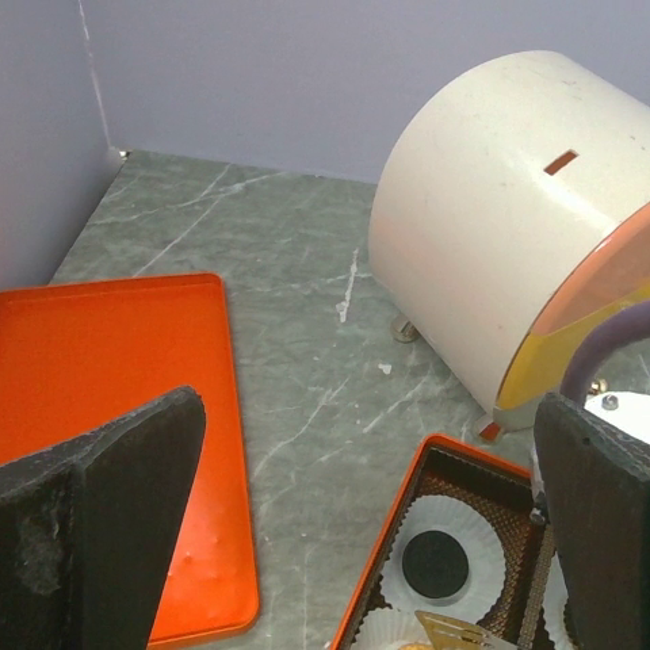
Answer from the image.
Suppose the black cookie near 436,565 slid a tiny bit right within the picture. Would its on-screen distance from the orange lid near 104,394 grow? yes
If a line-scan sensor read this frame column by column starting from the right edge, which would it capture first, the black cookie near 436,565 or the orange lid near 104,394? the black cookie
Measuring distance in pixels from the image's bottom edge, which of the orange lid near 104,394 or the black cookie near 436,565 is closer? the black cookie
If someone viewed this photo upside down, would the orange lid near 104,394 look higher than the black cookie near 436,565 to them? no
